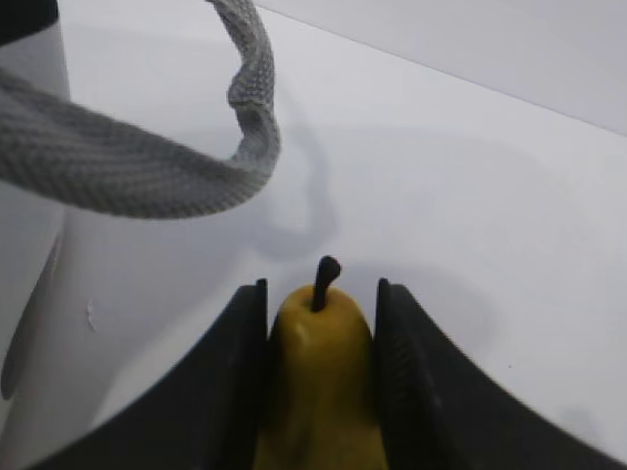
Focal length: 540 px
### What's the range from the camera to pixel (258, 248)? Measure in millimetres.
247 millimetres

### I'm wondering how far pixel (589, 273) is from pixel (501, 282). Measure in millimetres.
45 millimetres

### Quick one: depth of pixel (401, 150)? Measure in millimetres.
317 millimetres

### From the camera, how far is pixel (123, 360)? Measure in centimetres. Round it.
20 centimetres

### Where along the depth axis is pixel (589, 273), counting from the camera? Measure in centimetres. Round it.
25 centimetres

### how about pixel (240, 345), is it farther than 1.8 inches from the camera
Yes

